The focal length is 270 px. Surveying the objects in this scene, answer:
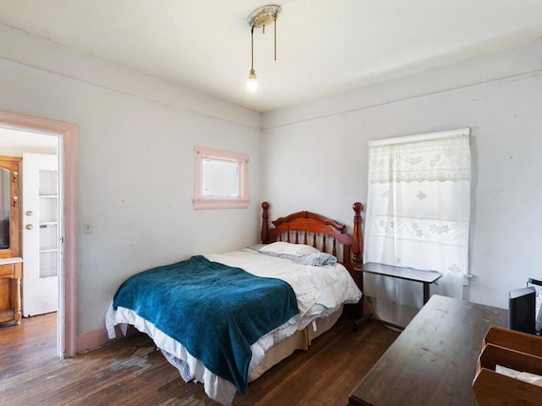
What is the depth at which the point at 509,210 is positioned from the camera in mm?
2462

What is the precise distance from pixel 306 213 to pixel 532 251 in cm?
218

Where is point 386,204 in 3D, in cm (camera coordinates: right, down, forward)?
(126, 2, 305)

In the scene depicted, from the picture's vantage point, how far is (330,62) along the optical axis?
2680mm

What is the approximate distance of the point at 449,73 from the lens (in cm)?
274

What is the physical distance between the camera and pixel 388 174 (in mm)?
3032

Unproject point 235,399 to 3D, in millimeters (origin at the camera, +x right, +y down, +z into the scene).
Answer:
(-256, 1388, 1916)

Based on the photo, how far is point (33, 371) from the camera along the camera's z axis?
216cm

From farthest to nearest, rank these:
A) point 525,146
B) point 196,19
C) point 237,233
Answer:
1. point 237,233
2. point 525,146
3. point 196,19

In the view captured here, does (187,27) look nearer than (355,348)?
Yes

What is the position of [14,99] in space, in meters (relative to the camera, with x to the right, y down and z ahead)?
(-2.03, -0.82, 2.08)

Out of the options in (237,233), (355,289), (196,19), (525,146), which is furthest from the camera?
(237,233)

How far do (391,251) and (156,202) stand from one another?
2.63m

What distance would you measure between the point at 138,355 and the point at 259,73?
300 cm

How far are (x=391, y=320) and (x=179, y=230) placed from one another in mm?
2607

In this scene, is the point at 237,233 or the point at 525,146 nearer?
the point at 525,146

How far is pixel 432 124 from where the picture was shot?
2826 millimetres

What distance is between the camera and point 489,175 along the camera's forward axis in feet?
8.38

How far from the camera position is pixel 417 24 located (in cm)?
212

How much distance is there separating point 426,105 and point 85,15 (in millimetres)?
3101

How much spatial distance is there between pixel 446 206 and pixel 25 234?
469 cm

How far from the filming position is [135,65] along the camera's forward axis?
2.68m

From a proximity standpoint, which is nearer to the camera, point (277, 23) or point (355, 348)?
point (277, 23)
